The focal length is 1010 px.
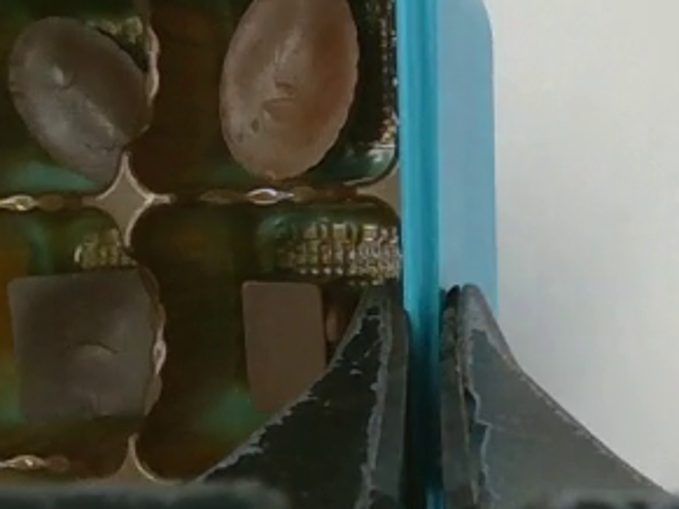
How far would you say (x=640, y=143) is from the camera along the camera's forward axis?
355 mm

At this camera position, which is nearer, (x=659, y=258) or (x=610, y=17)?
(x=659, y=258)

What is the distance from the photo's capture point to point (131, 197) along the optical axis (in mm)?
179

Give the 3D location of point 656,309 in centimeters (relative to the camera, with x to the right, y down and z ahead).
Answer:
(10.8, 1.9, 33.7)

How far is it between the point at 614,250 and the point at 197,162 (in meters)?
0.200

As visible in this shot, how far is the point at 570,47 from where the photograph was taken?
36.0 centimetres

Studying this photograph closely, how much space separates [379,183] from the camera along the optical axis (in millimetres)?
171

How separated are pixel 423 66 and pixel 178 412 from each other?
8.5cm

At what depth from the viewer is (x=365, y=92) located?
6.83 inches

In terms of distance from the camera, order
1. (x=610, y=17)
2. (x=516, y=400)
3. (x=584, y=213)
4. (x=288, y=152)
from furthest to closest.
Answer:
(x=610, y=17)
(x=584, y=213)
(x=288, y=152)
(x=516, y=400)

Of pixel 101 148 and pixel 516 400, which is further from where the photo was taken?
pixel 101 148

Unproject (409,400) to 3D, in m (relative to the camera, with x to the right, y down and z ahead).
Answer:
(0.007, 0.014, 0.099)

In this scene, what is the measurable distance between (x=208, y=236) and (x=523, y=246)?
0.174m

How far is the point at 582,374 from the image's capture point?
32.5 cm

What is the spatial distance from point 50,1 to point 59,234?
0.043 metres

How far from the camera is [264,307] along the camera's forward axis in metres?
0.182

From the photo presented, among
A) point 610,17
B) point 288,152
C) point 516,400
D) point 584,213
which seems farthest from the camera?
point 610,17

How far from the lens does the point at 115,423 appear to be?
191mm

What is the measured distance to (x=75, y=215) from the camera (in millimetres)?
193

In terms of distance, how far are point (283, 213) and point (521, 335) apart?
0.539 feet

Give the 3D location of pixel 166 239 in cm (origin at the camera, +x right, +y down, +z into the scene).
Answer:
(-3.0, -0.3, 18.2)

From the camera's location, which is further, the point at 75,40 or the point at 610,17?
the point at 610,17

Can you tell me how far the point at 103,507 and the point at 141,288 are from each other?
15.3 centimetres
